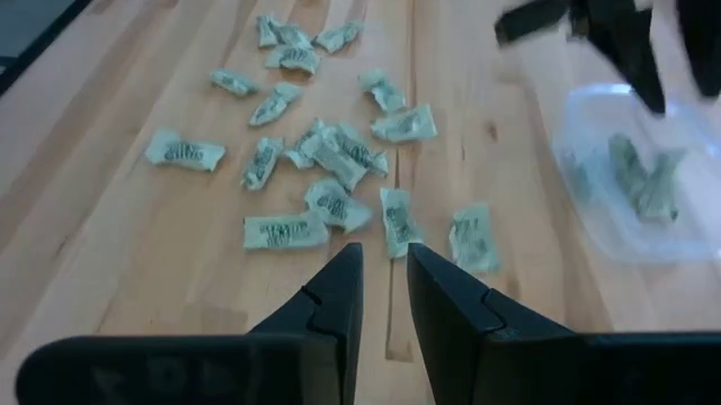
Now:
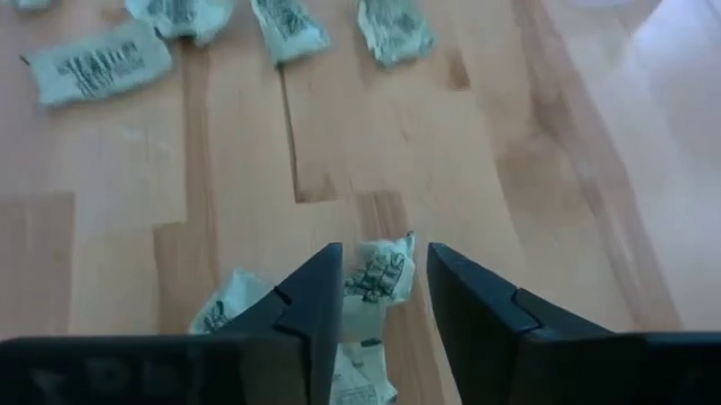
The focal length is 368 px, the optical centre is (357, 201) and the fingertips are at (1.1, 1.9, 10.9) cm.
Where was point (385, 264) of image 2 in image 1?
out of view
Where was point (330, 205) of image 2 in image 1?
[409, 366]
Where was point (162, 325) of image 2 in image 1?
out of view
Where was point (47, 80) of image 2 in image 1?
[252, 234]
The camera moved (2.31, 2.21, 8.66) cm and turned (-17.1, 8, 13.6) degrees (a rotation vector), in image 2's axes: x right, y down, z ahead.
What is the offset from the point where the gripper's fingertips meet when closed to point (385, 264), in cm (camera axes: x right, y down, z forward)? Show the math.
Match in image 1: out of view, so can't triangulate
Estimated depth ≈ 13.5 cm
Right of the camera = (x − centre x) × depth / focal length = (385 − 357) × 13.5 / 368 = 1.0 cm
Down from the camera = (y − centre y) × depth / focal length = (264 − 201) × 13.5 / 368 = 2.3 cm
Offset = (right, down, depth) − fingertips = (1.0, 2.3, 13.5) − (1.1, 1.9, 10.9) = (-0.1, 0.4, 2.6) cm
Would the fingertips close on that exact spot? no
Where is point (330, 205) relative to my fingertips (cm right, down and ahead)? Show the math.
Match in image 1: (409, 366)
Lens distortion: small
Without the rotation = (409, 366) rotated by (17.1, -8, -13.6) degrees = (377, 237)
Parallax in x = 377 − 330 = 47 px
Pixels from centre = 377 − 357 = 20 px
Depth = (focal length × move right − pixels from centre × move ahead) / parallax = (368 × 2.31 − 20 × 8.66) / 47 = (850.08 − 173.2) / 47 = 676.88 / 47 = 14.4 cm
Right of the camera = (x − centre x) × depth / focal length = (330 − 357) × 14.4 / 368 = -1.1 cm
Down from the camera = (y − centre y) × depth / focal length = (205 − 201) × 14.4 / 368 = 0.2 cm
Offset = (right, down, depth) − fingertips = (-1.1, 0.2, 14.4) − (1.1, 1.9, 10.9) = (-2.2, -1.7, 3.5) cm
Would the fingertips close on that exact spot? no
